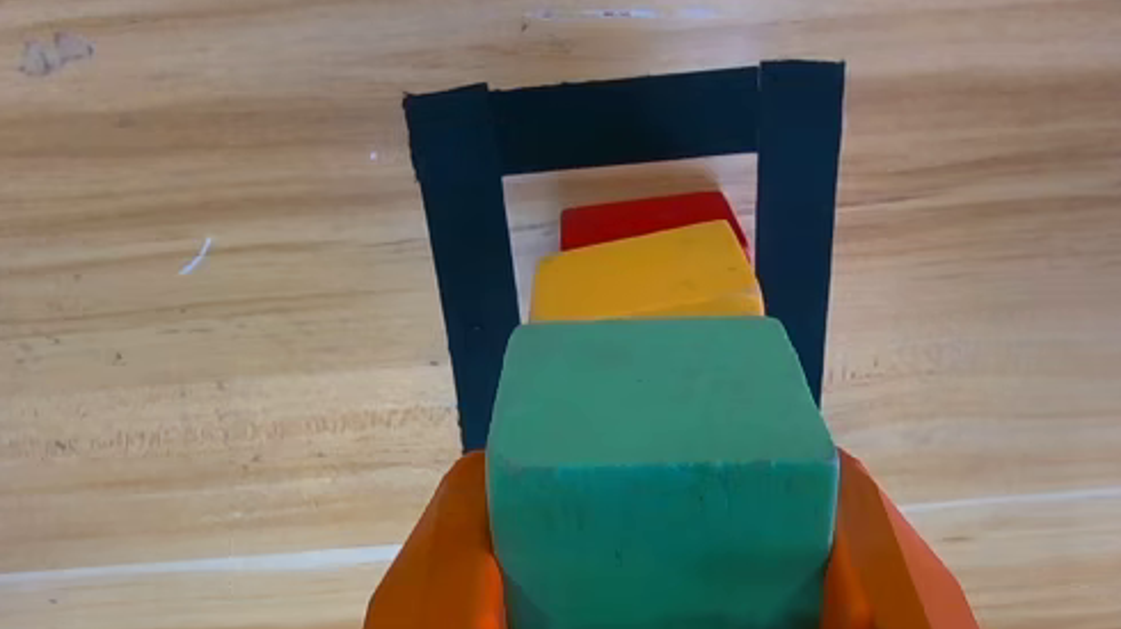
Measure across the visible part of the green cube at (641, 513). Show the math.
True size ≈ 4.1 cm
Endpoints: (491, 518), (837, 507)
Size in pixels = √((837 - 491)² + (518 - 507)²) = 346 px
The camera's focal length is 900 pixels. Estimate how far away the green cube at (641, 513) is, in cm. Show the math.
Distance = focal length · true size / size in pixels = 900 · 4.1 / 346 = 10.7 cm
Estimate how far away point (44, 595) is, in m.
0.281
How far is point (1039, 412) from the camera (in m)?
0.259
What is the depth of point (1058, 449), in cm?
26.6
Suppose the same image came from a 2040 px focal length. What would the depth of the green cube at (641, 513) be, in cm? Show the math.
Distance = focal length · true size / size in pixels = 2040 · 4.1 / 346 = 24.2 cm
